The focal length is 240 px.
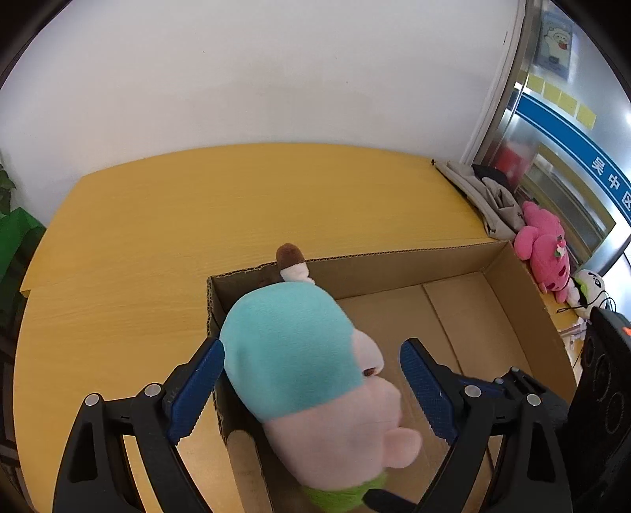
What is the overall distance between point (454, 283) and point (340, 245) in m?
0.194

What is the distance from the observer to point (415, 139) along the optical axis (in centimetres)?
65.8

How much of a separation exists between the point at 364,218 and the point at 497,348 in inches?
12.42

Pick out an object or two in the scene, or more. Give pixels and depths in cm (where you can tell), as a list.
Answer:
- plush (308, 355): 14.6 cm
- box (524, 315)

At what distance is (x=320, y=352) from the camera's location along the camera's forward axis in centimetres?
14.8

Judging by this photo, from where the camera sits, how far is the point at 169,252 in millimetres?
304

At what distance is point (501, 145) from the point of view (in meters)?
0.653

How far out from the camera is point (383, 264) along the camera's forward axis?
0.248 m

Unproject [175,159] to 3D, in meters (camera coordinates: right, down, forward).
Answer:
(-0.330, -0.274, 0.474)

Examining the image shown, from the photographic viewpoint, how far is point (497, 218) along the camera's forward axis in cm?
46.5

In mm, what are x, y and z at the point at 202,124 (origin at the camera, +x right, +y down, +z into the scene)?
(-268, -363, 472)

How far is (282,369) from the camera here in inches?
5.56

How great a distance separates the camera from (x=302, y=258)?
20.1cm

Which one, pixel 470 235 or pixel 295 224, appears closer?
pixel 295 224

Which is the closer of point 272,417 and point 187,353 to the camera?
point 272,417

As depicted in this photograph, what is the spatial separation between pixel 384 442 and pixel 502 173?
37.34 inches

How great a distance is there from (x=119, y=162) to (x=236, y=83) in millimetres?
373

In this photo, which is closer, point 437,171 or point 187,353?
point 187,353
